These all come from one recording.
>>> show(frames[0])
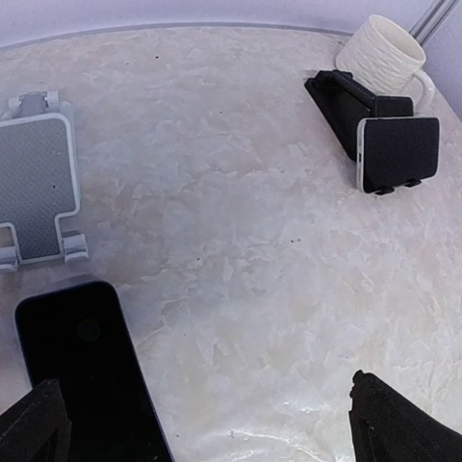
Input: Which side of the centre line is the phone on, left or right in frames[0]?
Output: Right.
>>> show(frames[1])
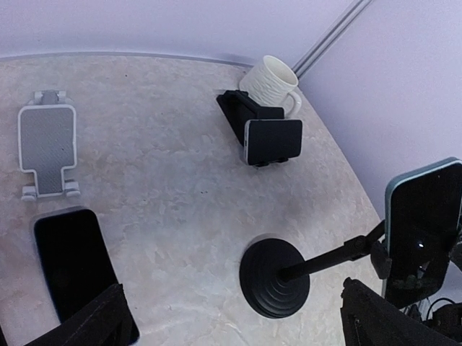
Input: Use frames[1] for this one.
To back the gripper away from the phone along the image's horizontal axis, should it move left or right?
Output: Left.
